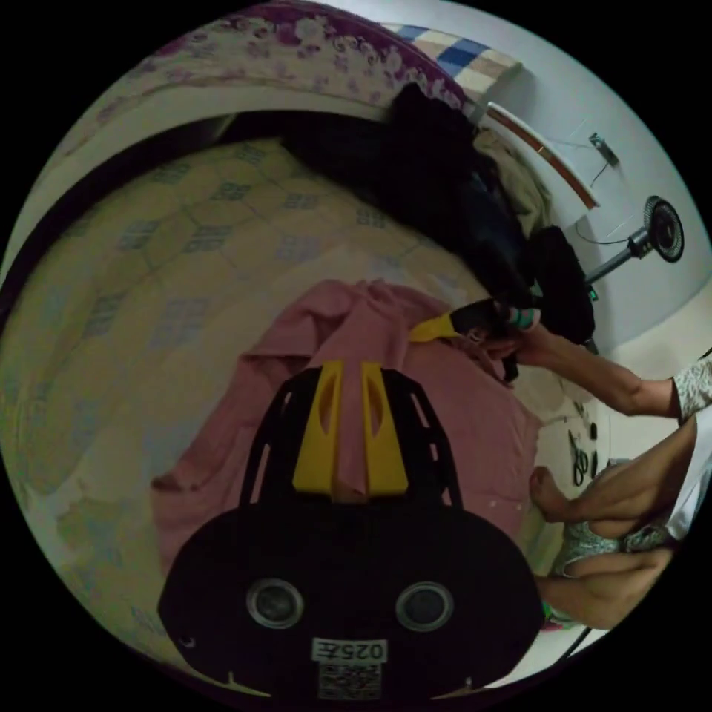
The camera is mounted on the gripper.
Of the point at 460,208 and the point at 308,237, the lower depth value goes to the point at 308,237.
A string stretched from the point at 324,181 to the point at 202,415 would measure 525 millimetres.
The depth of the point at 205,325 is 196 millimetres.
The point at 520,437 sits 294 millimetres from the camera.
The camera is separated from the point at 231,301 by 216 millimetres.
Out of the point at 324,181 and the point at 202,415, closest to the camera is the point at 202,415.
